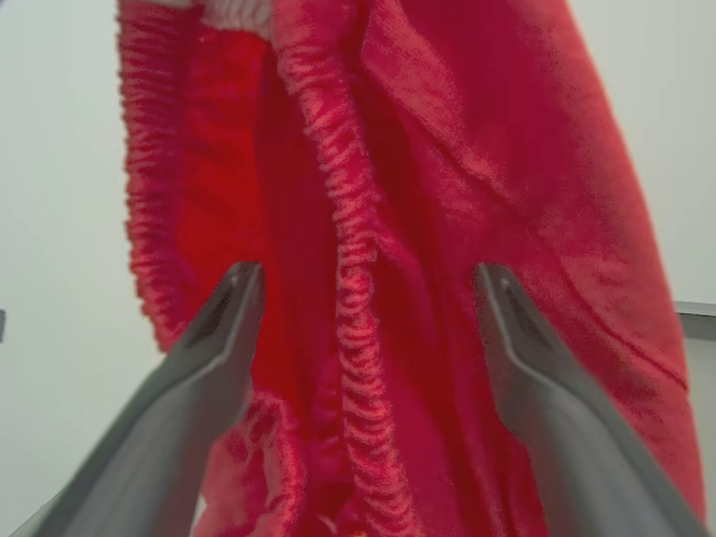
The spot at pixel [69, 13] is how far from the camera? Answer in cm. approximately 68.0 centimeters
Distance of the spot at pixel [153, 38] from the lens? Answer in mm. approximately 104 millimeters
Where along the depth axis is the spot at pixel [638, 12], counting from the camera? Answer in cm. approximately 61.6 centimeters
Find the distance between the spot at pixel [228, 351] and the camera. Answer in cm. approximately 8.7 centimeters
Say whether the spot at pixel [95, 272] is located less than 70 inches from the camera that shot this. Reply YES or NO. YES
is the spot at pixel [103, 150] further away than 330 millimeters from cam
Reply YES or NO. YES
